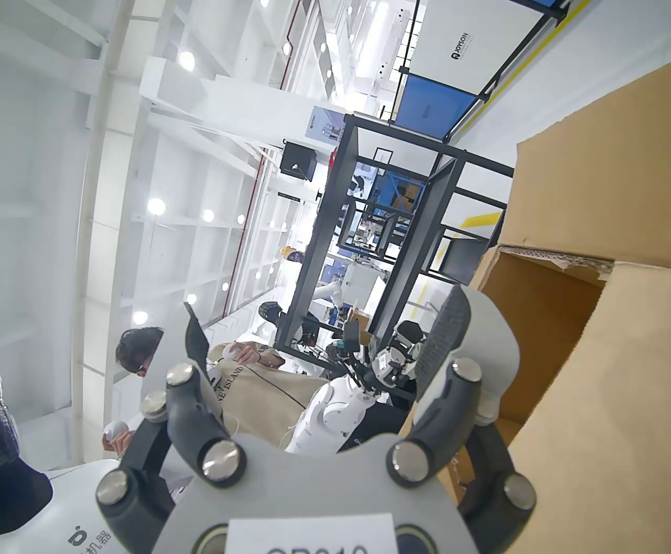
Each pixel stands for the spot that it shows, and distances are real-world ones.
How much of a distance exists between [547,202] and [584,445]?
0.201 metres

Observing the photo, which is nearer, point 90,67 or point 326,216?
point 326,216

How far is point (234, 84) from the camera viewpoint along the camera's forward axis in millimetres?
3710

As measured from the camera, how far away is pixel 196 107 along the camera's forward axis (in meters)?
3.899

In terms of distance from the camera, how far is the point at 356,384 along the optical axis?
510 millimetres

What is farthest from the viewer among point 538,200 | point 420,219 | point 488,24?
point 488,24

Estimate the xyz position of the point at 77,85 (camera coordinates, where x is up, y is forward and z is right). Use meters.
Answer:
(2.691, 3.254, -3.602)

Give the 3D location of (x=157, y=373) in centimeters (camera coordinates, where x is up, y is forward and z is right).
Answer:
(-3.5, 8.7, -6.0)

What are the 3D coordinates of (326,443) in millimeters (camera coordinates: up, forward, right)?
(-371, 547, -8)

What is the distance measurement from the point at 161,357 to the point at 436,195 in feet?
2.930

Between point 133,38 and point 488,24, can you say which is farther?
point 133,38

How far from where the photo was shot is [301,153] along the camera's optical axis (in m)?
3.609

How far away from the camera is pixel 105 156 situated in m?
3.590

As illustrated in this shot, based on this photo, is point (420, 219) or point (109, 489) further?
point (420, 219)

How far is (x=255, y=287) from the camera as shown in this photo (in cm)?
655.9

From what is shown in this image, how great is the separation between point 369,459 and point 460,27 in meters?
3.158

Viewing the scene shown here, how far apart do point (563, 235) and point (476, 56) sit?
10.165 feet

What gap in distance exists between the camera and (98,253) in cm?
359.6

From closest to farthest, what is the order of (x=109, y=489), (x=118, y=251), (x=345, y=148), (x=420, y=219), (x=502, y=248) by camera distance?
(x=109, y=489)
(x=502, y=248)
(x=345, y=148)
(x=420, y=219)
(x=118, y=251)

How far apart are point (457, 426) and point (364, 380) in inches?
18.70

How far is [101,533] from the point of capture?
0.275 metres

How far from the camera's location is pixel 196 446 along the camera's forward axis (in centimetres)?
6.2

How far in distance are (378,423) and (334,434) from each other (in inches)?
18.32
